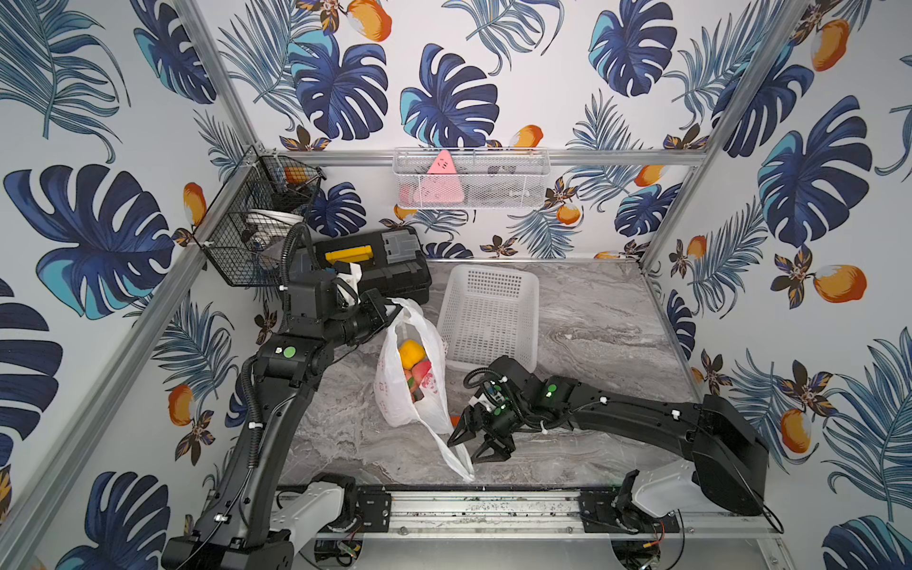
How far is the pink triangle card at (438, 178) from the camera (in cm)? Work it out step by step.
Endpoints: (438, 154), (438, 203)
True size ~ 12.0 cm
Size in pixels = 203 - 154 = 49 px
Focal length ~ 350 px
Depth = focal length * true size / size in pixels = 350 * 12.0 / 49 = 85.7 cm
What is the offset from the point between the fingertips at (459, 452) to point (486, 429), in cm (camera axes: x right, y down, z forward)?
4.9, -7.3, -6.7
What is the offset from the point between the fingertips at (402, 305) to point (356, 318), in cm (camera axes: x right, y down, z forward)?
-5.6, 2.1, -11.4
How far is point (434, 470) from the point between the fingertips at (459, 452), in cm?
14.0
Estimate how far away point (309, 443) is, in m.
0.854
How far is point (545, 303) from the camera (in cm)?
113.1
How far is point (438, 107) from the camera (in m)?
0.863
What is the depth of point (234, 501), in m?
0.385
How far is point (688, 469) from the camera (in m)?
0.523
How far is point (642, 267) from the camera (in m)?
1.247
